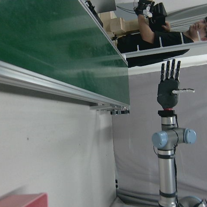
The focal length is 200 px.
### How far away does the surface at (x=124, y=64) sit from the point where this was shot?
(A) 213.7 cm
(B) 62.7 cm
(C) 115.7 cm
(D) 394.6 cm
(C) 115.7 cm

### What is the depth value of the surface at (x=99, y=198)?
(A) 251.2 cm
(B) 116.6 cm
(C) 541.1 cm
(B) 116.6 cm

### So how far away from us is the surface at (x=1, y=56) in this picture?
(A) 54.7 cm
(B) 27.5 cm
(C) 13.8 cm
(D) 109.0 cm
(B) 27.5 cm

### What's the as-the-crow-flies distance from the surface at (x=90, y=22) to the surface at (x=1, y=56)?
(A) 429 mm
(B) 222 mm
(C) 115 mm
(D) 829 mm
(A) 429 mm

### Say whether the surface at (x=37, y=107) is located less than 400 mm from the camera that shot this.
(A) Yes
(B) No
(B) No

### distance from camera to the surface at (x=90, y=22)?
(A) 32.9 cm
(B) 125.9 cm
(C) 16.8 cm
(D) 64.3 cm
(D) 64.3 cm

